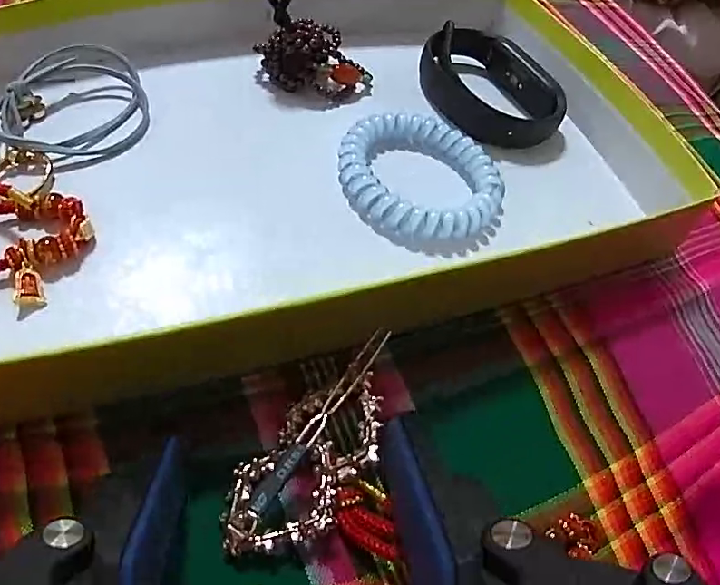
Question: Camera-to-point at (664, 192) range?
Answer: about 19.2 cm

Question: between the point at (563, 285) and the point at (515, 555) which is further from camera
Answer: the point at (563, 285)

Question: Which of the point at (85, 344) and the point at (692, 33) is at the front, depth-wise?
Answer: the point at (85, 344)

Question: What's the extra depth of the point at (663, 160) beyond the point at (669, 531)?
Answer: about 5.8 cm

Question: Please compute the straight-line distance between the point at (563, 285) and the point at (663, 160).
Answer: about 7.7 cm

